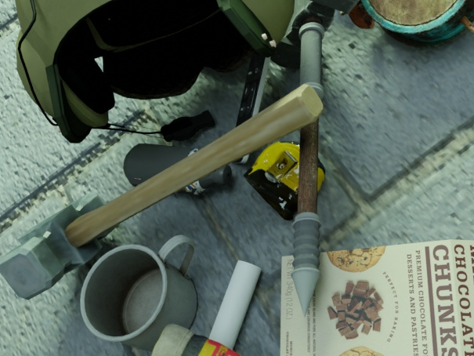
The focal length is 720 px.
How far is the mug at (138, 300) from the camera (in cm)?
64.8
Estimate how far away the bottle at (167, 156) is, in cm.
71.0
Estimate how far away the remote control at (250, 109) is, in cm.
71.1
